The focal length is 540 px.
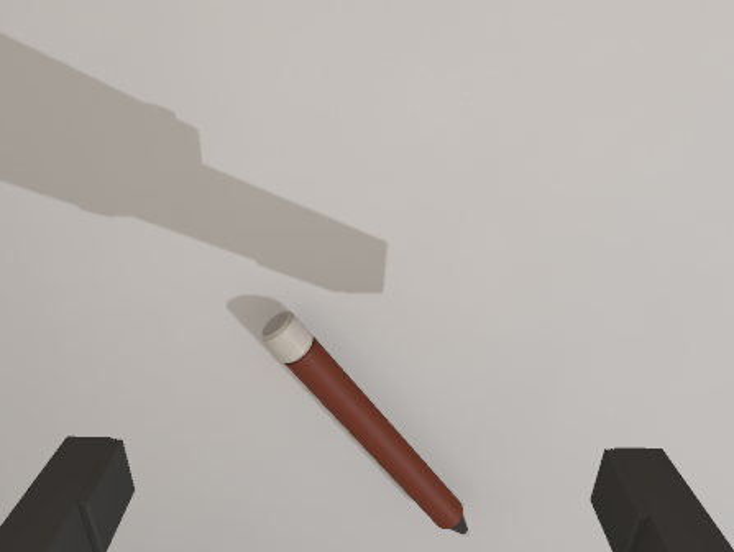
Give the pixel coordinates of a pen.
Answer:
(362, 419)

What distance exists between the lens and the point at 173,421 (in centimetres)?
17.1

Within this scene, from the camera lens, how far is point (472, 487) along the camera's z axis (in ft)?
0.61

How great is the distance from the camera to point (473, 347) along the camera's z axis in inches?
6.11

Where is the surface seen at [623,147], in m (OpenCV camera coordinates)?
(0.059, -0.030, 0.126)

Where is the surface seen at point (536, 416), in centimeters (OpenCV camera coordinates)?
(5.1, 4.3, 16.8)

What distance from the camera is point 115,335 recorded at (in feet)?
0.51

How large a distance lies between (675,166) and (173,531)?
19.8cm

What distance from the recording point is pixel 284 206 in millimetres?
134

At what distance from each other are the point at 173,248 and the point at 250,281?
0.02 m

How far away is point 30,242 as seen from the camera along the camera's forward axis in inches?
5.47

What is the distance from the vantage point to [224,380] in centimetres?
16.2

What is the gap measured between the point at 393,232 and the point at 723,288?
0.09 meters

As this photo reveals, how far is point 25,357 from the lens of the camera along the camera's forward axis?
15.8cm

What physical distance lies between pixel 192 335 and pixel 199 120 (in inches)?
2.44

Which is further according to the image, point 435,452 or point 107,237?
point 435,452
